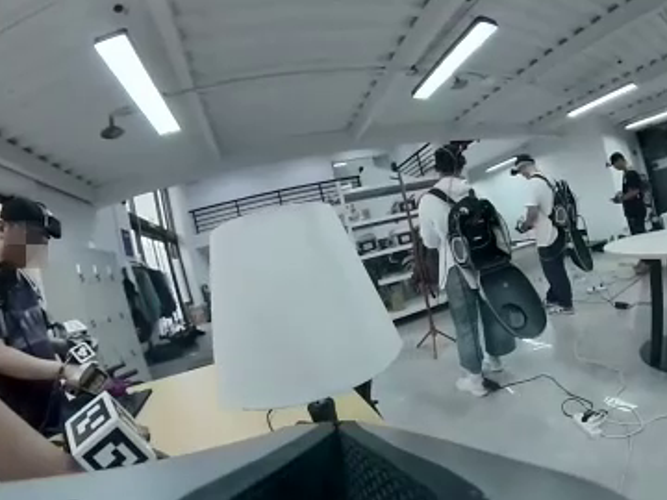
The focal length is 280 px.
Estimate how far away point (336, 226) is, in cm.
27.5
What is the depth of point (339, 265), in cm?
25.6
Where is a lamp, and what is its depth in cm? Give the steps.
Pixel: (280, 310)
Edges: (268, 205), (319, 399)
Span in the image = sqrt((319 - 268)^2 + (399 - 205)^2) = 201 px
Real span: about 17.3 cm
Depth = focal length * real span / span in the image = 280 * 17.3 / 201 = 24.1 cm
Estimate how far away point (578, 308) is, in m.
2.349
